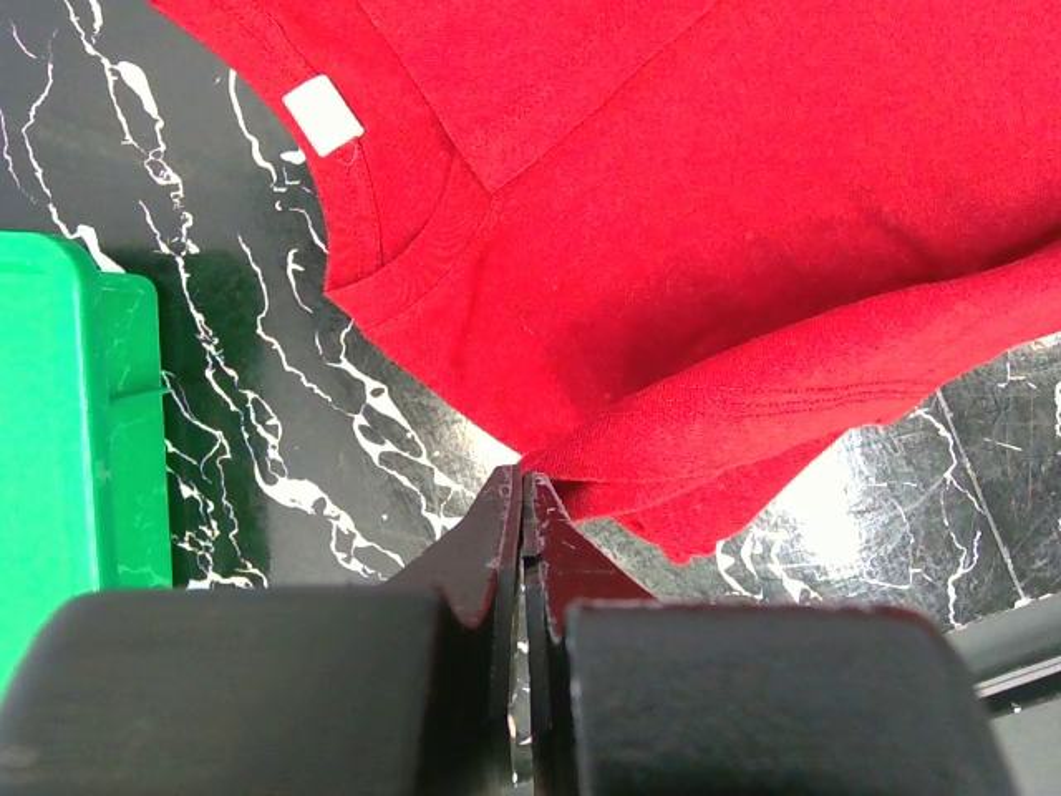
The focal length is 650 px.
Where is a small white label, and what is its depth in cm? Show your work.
Pixel: (315, 103)
Endpoints: (302, 83), (342, 144)
Size in the image = √((342 - 302)² + (144 - 83)²) = 73 px
True size ≈ 2.9 cm
Depth = focal length · true size / size in the image = 650 · 2.9 / 73 = 25.8 cm
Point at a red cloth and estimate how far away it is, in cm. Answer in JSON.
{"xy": [680, 241], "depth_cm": 24.8}
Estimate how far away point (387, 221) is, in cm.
26.1
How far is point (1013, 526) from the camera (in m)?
0.260
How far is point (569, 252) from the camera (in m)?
0.257
